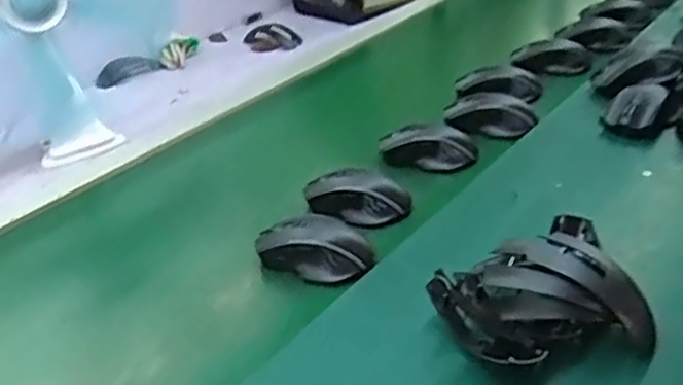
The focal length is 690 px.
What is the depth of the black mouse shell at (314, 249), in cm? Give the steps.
Opposite edges: (262, 231), (372, 267)
Real size ≈ 11.6 cm
Size in the image = √((372 − 262)² + (267 − 231)²) = 116 px
Depth = focal length × real size / size in the image = 690 × 11.6 / 116 = 69.0 cm
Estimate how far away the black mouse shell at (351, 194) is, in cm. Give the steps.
Opposite edges: (309, 182), (408, 215)
Real size ≈ 11.7 cm
Size in the image = √((408 − 309)² + (215 − 182)²) = 104 px
Depth = focal length × real size / size in the image = 690 × 11.7 / 104 = 77.6 cm
